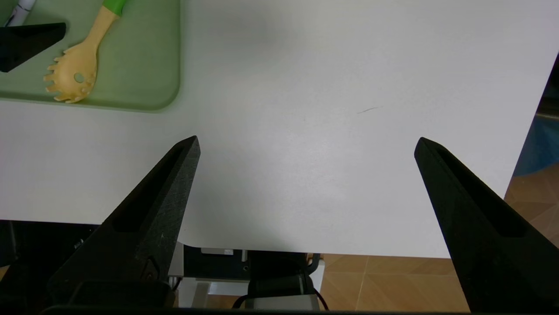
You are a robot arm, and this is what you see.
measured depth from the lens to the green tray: 29 centimetres
